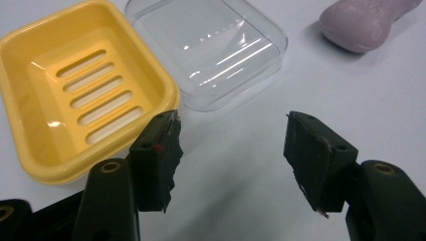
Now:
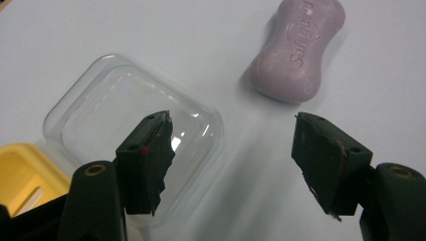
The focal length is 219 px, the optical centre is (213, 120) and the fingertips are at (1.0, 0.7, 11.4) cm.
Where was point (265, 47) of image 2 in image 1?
out of view
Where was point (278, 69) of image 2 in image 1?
[354, 11]
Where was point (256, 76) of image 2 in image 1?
[330, 15]
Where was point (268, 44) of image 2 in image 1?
out of view
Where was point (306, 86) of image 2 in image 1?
[376, 32]
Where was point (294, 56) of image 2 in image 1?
[371, 4]
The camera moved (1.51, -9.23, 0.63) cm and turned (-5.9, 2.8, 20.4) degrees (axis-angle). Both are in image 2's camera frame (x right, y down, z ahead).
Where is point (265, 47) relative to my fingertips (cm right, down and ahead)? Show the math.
Match in image 1: out of view, so can't triangulate
Depth by eye ~ 15.8 cm
Right of the camera = (x - centre x) * depth / focal length = (265 - 213) * 15.8 / 219 = 3.8 cm
Down from the camera = (y - centre y) * depth / focal length = (47 - 120) * 15.8 / 219 = -5.3 cm
Offset = (right, down, depth) - fingertips = (3.8, -5.3, 15.8) - (1.0, 0.7, 11.4) = (2.8, -6.0, 4.4) cm
Between the fingers? no
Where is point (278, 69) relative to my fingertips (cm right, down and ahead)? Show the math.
Match in image 1: (354, 11)
Lens distortion: small
Corrected for the turn = (354, 11) rotated by (5.9, -2.8, -20.4) degrees = (296, -59)
Shift in y = -59 - 69 = -128 px
Pixels from centre = -59 - 120 = -179 px
Depth = (focal length * move down - pixels from centre * move ahead) / shift = (219 * (-9.23) - (-179) * 0.63) / (-128) = (-2021.37 - (-112.77)) / (-128) = -1908.6 / (-128) = 14.9 cm
Right of the camera = (x - centre x) * depth / focal length = (278 - 213) * 14.9 / 219 = 4.4 cm
Down from the camera = (y - centre y) * depth / focal length = (69 - 120) * 14.9 / 219 = -3.5 cm
Offset = (right, down, depth) - fingertips = (4.4, -3.5, 14.9) - (1.0, 0.7, 11.4) = (3.4, -4.2, 3.5) cm
Between the fingers? no
